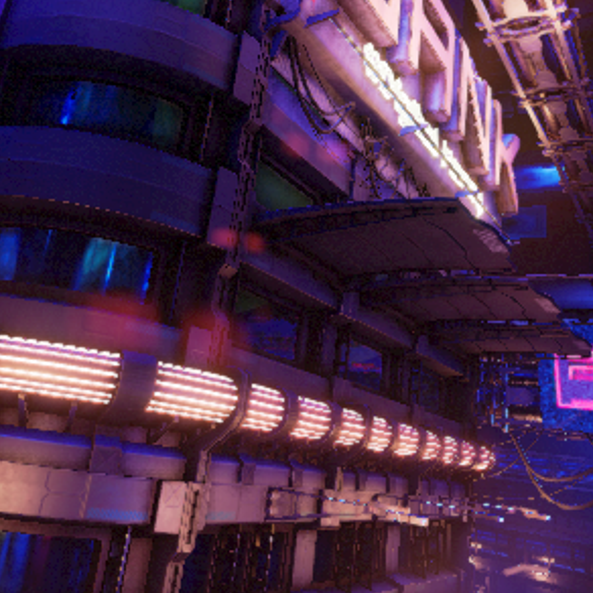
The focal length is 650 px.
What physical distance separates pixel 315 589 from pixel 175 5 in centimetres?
1344

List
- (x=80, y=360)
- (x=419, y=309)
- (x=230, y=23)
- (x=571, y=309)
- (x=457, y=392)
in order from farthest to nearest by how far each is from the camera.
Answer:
1. (x=571, y=309)
2. (x=457, y=392)
3. (x=419, y=309)
4. (x=230, y=23)
5. (x=80, y=360)

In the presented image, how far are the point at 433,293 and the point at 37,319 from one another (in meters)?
10.3

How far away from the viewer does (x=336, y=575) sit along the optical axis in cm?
1704

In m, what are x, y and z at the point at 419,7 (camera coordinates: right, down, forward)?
(3.31, -7.87, 16.72)

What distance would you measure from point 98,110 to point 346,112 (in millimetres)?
6308

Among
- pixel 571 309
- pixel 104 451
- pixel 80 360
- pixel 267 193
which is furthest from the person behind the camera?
pixel 571 309

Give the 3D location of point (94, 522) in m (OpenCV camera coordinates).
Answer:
(-3.03, 3.27, 10.16)

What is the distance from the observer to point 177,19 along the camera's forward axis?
38.5ft

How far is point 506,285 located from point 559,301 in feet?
45.2

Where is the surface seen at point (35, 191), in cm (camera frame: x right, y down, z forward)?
(-439, -179, 1059)

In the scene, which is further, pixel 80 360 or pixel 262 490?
pixel 262 490

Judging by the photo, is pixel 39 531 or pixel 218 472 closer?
pixel 39 531

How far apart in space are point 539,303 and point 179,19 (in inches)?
430

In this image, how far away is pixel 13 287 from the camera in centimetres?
1078

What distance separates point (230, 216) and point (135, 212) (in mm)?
1873

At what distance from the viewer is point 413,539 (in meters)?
21.3

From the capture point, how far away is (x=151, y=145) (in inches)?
463

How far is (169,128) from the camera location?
12.2m

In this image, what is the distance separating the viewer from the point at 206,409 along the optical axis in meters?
10.8

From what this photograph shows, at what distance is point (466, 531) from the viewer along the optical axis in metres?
23.7

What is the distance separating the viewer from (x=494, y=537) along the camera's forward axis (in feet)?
167

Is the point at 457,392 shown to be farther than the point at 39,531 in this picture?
Yes
